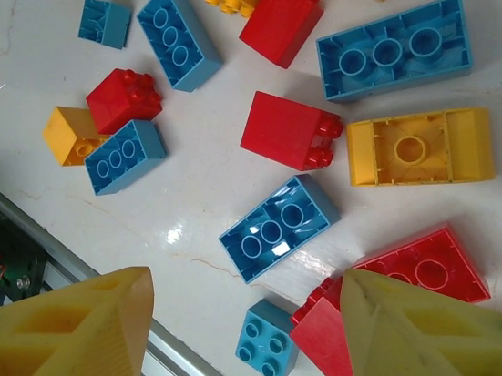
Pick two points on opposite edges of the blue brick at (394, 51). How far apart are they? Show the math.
Actual size ≈ 3.3 cm
Edge pixels: (386, 18), (403, 88)
Apparent size = √((403 - 386)² + (88 - 18)²) = 72 px
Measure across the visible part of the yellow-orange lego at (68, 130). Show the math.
Actual size ≈ 4.4 cm
Edge pixels: (54, 110), (87, 155)
Apparent size = √((87 - 54)² + (155 - 110)²) = 56 px
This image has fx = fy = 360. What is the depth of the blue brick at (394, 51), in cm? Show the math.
Distance from the camera = focal length × actual size / apparent size = 360 × 3.3 / 72 = 16.5 cm
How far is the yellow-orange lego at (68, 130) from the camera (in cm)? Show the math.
Distance from the camera = focal length × actual size / apparent size = 360 × 4.4 / 56 = 28.3 cm
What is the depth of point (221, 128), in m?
0.239
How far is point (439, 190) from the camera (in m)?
0.172
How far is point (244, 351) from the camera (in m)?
0.209
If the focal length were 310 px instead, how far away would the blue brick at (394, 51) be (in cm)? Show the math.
Distance from the camera = focal length × actual size / apparent size = 310 × 3.3 / 72 = 14.2 cm
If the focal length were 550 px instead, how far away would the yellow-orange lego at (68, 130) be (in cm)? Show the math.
Distance from the camera = focal length × actual size / apparent size = 550 × 4.4 / 56 = 43.2 cm
